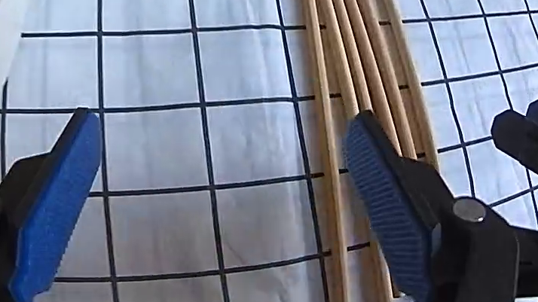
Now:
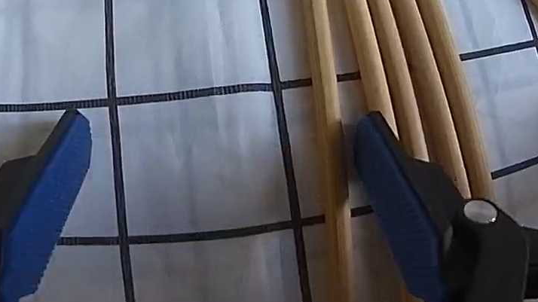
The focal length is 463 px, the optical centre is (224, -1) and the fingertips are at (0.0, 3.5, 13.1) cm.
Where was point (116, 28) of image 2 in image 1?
[202, 64]
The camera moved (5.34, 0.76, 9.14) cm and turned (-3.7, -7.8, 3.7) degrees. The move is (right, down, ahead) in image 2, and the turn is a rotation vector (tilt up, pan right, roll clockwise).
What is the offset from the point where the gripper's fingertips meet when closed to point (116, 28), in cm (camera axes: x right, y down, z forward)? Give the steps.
Match in image 1: (202, 64)
Lens distortion: small
Without the rotation = (202, 64) rotated by (3.7, 7.8, -3.7) degrees = (268, 33)
Shift in x = 268 − 116 = 152 px
Pixels from centre = 268 − 224 = 44 px
Depth = (focal length × move right − pixels from centre × move ahead) / shift = (463 × 5.34 − 44 × 9.14) / 152 = (2472.42 − 402.16) / 152 = 2070.26 / 152 = 13.6 cm
Right of the camera = (x − centre x) × depth / focal length = (116 − 224) × 13.6 / 463 = -3.2 cm
Down from the camera = (y − centre y) × depth / focal length = (28 − (-1)) × 13.6 / 463 = 0.9 cm
From the fingertips = (right, down, depth) − fingertips = (-3.2, 0.9, 13.6) − (0.0, 3.5, 13.1) = (-3.2, -2.6, 0.5) cm
Would closing now pinch that exact spot? no
